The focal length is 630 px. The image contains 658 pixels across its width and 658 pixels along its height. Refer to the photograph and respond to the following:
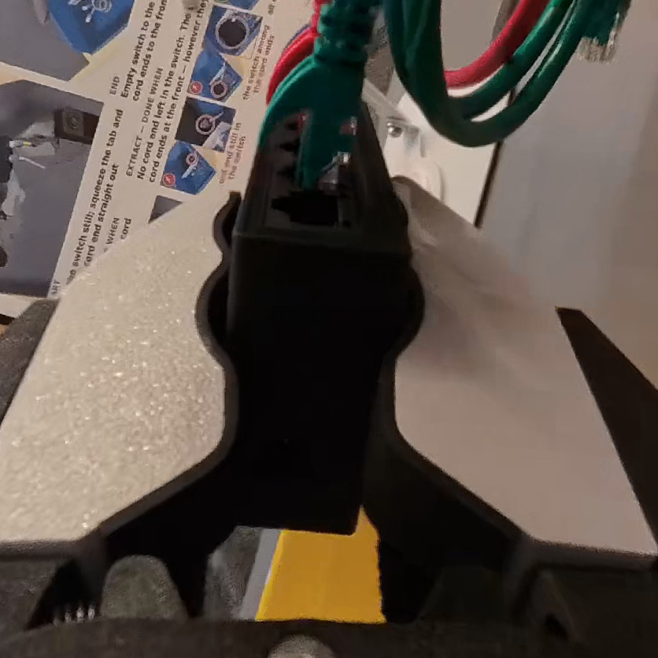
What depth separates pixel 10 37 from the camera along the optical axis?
0.351m

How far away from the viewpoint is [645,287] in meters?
0.297

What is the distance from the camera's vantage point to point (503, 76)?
122 mm

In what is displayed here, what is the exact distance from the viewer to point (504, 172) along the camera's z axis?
1.323ft

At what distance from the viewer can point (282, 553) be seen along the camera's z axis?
0.354 metres

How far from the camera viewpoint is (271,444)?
0.324 feet

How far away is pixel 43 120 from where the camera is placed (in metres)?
0.359

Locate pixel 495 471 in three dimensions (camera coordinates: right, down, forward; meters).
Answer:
(0.018, 0.015, 0.074)

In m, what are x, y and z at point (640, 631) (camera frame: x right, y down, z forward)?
(0.027, 0.026, 0.062)

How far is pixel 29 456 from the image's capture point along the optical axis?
73 millimetres

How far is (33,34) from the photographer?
1.152 feet
